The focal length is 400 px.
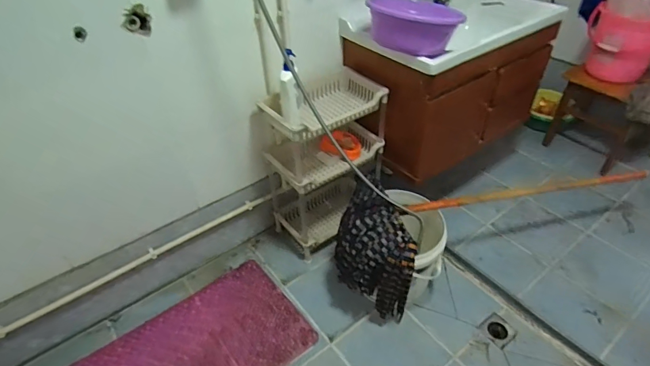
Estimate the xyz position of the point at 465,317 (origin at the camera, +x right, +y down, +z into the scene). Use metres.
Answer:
(0.523, 0.501, 1.476)

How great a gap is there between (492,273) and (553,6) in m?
1.10

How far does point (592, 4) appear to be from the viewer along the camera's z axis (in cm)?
197.1

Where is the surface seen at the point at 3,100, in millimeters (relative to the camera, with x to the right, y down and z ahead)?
(-746, -191, 918)

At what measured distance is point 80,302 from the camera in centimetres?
139.3

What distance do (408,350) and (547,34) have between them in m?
1.29

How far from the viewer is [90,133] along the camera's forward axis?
1181mm

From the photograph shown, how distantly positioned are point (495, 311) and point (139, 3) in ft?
4.99

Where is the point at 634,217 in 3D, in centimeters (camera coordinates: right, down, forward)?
(145.3, 16.1, 186.0)

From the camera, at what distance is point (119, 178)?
1.32 meters

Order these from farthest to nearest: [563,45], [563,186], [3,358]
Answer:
[563,45]
[563,186]
[3,358]

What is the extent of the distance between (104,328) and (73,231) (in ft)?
1.41

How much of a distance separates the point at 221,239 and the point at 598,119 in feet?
6.43

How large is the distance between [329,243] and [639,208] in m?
1.52

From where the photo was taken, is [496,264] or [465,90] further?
[496,264]

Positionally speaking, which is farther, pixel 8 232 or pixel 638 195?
pixel 638 195

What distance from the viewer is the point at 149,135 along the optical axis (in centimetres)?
133.3

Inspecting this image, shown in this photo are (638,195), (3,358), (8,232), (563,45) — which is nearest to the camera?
(8,232)

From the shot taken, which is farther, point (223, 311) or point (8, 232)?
point (223, 311)

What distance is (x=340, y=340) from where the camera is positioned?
1.40 meters

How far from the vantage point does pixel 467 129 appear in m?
1.55

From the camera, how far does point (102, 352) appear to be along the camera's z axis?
1391 millimetres

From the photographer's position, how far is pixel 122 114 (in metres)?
1.23
